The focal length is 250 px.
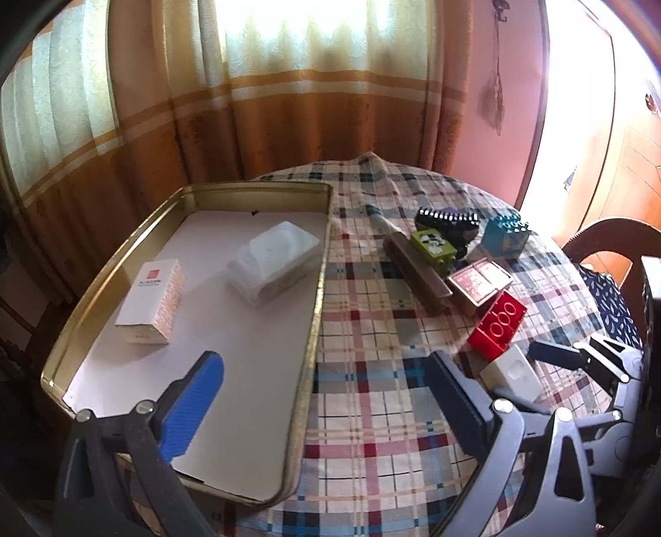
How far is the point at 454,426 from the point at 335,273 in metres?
0.179

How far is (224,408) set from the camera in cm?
13.8

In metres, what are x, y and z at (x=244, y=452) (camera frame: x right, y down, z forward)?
(-0.046, 0.100, 0.119)

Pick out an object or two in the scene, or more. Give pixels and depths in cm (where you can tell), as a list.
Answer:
- green brick (434,248): 21.1 cm
- gold tray (315,313): 13.7 cm
- round desk (372,413): 14.4 cm
- pinkish tin box (479,283): 19.7 cm
- dark flat bar (417,269): 20.4 cm
- clear-wrapped white packet (275,262)

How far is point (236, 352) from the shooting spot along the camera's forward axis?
16.6 centimetres

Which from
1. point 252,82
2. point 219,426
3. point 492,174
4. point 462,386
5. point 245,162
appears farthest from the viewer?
point 492,174

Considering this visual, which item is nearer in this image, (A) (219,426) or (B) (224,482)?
(B) (224,482)

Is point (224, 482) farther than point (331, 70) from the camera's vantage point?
No

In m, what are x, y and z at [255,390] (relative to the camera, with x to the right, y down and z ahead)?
(-0.043, 0.070, 0.147)

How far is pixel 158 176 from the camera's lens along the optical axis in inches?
20.85

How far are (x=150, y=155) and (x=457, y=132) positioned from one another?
2.650 ft

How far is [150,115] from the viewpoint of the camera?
416 mm

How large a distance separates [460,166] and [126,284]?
3.161 ft

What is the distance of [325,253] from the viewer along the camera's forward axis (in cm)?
17.4

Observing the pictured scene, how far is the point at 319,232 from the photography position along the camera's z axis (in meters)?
0.263

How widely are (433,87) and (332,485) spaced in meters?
0.741

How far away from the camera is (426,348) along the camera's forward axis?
17.7 cm

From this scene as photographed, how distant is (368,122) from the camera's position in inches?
21.58
